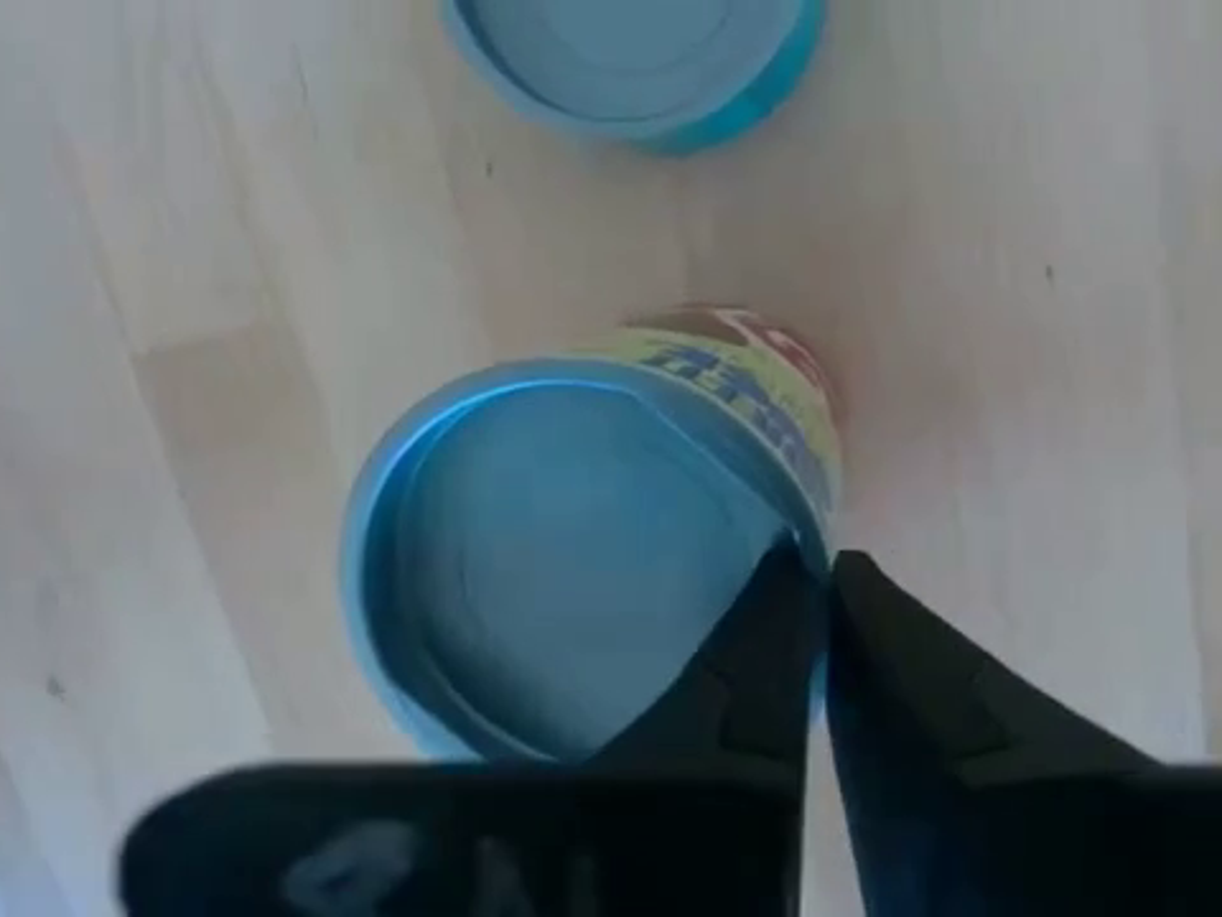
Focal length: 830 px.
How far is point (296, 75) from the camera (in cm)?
16.5
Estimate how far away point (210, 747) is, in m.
0.218
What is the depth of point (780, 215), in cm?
15.9
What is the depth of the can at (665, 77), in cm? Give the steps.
Physical size ≈ 5.5 cm
Edges: (487, 77), (800, 77)
Size in the image = 800 − 487 = 313 px
Depth = focal length × physical size / size in the image = 830 × 5.5 / 313 = 14.6 cm
